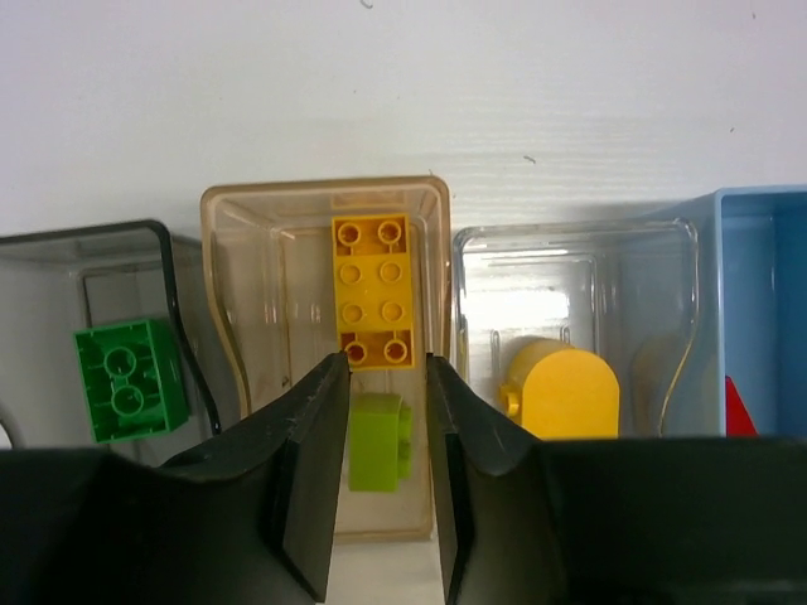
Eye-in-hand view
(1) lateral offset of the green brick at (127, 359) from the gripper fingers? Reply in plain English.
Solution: Just about 11.0 centimetres left.
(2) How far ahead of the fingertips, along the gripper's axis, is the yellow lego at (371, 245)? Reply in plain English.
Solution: Something like 6.3 centimetres.
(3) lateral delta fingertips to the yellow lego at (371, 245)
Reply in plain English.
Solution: Something like 0.7 centimetres left.
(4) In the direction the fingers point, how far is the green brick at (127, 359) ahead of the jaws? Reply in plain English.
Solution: Around 3.3 centimetres forward.
